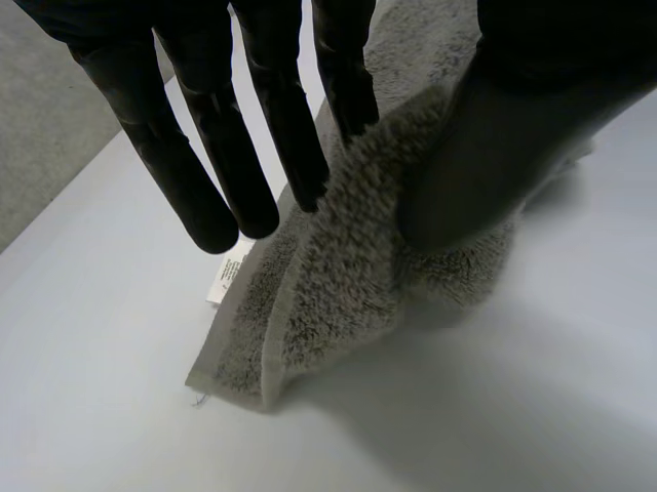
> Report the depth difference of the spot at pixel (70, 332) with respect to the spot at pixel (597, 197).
roughly 12.2 centimeters
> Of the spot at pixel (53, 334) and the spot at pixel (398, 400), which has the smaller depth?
the spot at pixel (398, 400)
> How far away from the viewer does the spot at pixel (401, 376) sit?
roughly 24.0 centimeters
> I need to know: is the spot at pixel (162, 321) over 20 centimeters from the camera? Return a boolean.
true
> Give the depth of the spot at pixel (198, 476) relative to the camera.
roughly 24.8 centimeters
